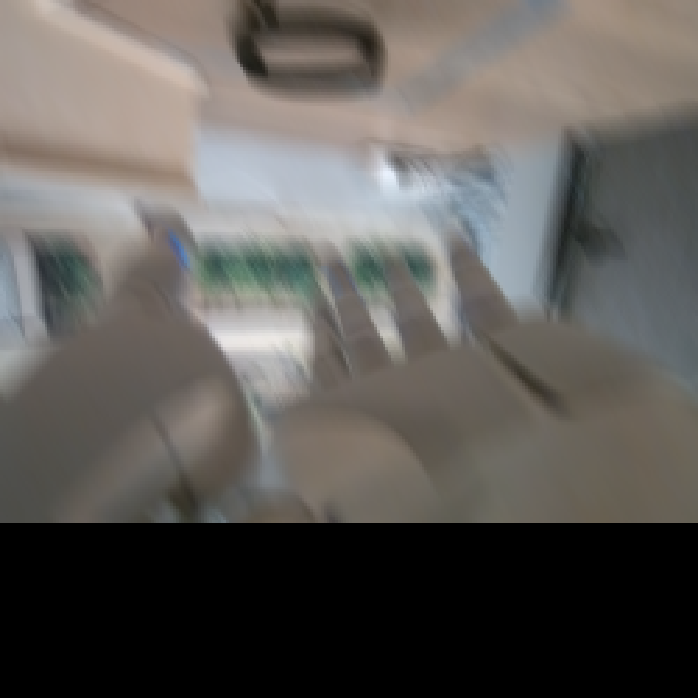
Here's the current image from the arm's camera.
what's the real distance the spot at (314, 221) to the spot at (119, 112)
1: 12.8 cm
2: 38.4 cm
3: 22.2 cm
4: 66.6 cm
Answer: 2
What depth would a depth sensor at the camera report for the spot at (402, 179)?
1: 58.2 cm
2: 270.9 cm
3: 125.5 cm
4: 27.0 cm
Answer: 1
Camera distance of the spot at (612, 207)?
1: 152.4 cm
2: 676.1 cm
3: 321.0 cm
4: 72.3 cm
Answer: 1
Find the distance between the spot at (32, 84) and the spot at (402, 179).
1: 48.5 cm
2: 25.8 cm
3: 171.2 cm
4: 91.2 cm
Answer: 1
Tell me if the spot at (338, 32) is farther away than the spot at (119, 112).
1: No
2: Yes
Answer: 1
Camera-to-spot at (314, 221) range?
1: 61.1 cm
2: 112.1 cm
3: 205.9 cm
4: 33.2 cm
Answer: 1
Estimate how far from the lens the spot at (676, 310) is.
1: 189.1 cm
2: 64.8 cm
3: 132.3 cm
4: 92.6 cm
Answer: 3
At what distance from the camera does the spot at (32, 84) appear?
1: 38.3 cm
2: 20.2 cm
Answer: 2
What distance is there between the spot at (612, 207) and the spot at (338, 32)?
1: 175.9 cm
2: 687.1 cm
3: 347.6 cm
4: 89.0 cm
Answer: 1
